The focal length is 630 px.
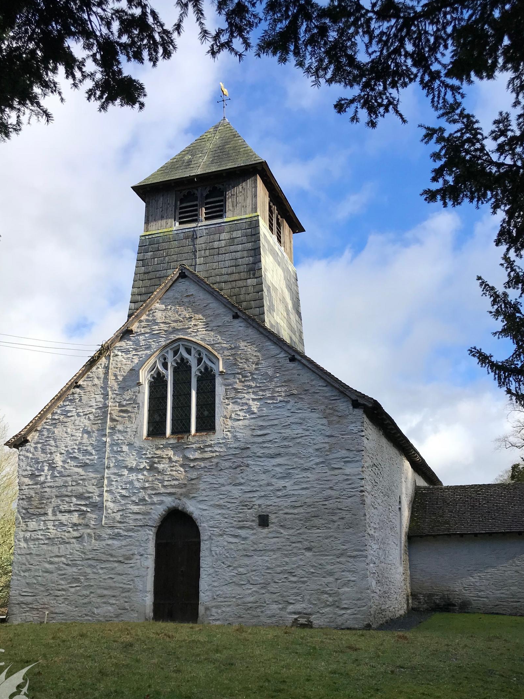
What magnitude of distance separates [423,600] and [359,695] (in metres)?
13.0

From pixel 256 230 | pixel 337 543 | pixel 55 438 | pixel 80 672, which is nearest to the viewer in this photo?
pixel 80 672

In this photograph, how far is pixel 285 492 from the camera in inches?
584

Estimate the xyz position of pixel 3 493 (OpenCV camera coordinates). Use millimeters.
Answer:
(-10179, 5693, 24670)

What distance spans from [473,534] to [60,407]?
42.4 feet

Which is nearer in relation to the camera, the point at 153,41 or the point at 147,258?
the point at 153,41

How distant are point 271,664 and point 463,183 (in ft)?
22.9

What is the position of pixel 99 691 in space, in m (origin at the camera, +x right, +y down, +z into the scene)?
(-1.84, 3.87, 7.07)

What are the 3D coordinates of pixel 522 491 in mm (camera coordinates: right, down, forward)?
(8758, 4775, 21079)

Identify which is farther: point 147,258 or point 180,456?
point 147,258

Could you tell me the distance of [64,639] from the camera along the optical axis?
10.7 meters

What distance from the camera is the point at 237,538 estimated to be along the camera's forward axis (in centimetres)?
1488

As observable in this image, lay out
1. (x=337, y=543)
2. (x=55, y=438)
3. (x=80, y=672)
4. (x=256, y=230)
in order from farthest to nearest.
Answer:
(x=256, y=230) > (x=55, y=438) > (x=337, y=543) > (x=80, y=672)

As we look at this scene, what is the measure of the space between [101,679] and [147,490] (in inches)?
329

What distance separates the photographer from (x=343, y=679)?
823 cm

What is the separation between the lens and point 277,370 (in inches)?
624

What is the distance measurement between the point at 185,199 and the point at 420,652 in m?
16.4

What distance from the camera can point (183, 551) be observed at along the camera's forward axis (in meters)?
15.4

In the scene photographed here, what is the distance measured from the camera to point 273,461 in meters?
15.2

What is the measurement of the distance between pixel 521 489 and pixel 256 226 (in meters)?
12.6

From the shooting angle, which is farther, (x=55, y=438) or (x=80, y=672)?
(x=55, y=438)

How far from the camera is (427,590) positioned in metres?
19.4

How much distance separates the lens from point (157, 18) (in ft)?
20.1
